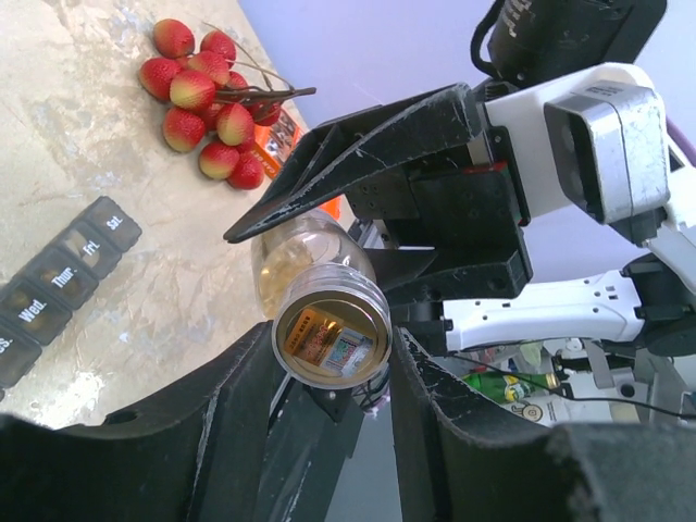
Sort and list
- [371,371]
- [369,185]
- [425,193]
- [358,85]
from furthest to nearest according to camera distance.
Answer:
[358,85] > [369,185] > [425,193] > [371,371]

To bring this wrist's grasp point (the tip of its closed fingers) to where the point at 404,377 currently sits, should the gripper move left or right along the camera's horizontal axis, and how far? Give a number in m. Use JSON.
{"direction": "right", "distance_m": 0.019}

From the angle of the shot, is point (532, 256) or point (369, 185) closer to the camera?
point (369, 185)

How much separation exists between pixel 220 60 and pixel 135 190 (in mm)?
152

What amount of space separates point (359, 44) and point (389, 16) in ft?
0.188

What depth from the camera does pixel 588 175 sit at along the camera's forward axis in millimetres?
147

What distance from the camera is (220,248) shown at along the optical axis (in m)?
0.427

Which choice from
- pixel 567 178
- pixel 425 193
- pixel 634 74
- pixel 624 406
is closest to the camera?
pixel 634 74

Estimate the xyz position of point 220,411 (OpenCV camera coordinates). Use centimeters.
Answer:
(-2.5, 2.7, 7.9)

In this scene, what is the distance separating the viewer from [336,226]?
0.638ft

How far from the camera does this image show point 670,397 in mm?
660

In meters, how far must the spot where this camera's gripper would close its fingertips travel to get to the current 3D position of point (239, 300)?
0.303

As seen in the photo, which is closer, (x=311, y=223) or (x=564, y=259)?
(x=311, y=223)

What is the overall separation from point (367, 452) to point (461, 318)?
8.34 inches

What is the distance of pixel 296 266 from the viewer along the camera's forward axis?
16.8 centimetres

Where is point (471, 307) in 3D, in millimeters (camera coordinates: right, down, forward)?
(127, 46, 461)

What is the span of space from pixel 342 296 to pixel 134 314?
0.263m

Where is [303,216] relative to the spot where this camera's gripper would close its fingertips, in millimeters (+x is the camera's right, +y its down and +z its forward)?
(-16, -46, 49)

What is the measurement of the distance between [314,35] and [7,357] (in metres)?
0.583

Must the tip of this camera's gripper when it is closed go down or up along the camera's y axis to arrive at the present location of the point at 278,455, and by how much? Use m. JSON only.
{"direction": "down", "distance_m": 0.018}

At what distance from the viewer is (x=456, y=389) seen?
0.284 feet

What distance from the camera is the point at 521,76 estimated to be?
22.4cm

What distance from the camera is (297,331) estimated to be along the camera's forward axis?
0.134 m

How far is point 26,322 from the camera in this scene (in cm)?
24.6

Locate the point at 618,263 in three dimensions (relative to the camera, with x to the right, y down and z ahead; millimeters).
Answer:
(452, -1, 721)

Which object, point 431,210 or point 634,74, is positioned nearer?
point 634,74

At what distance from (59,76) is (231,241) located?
0.864 feet
